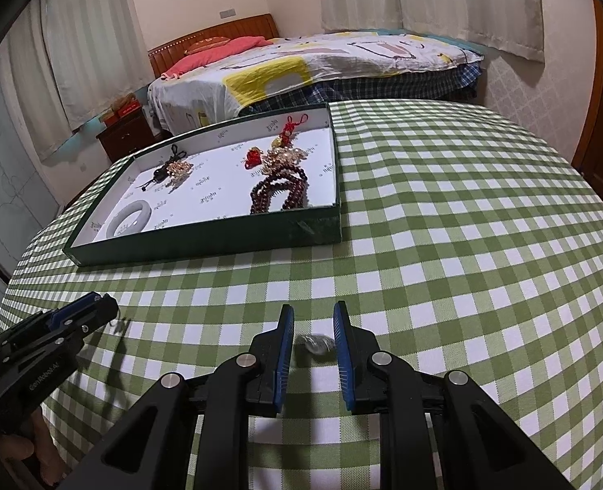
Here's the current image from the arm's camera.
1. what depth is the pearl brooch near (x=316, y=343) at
Around 13.1 cm
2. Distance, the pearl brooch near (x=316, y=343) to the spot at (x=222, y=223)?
Around 9.7 cm
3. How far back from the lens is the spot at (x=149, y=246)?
Around 18.6 cm
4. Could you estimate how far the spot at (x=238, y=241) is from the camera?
Around 17.7 cm
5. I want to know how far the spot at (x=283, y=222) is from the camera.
Around 16.0 cm
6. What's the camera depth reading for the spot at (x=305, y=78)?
Around 52.7 cm
